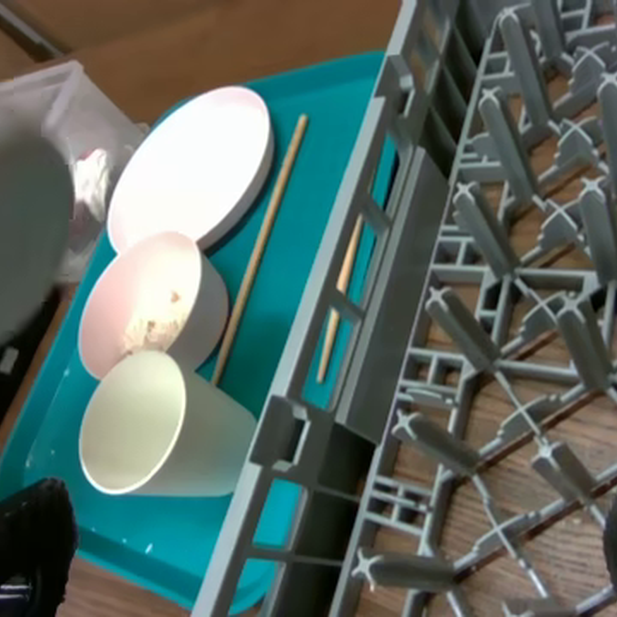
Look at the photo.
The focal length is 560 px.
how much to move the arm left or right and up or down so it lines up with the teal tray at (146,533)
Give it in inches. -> left 5.0 inches / down 8.5 inches
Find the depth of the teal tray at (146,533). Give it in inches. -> around 14.4 inches
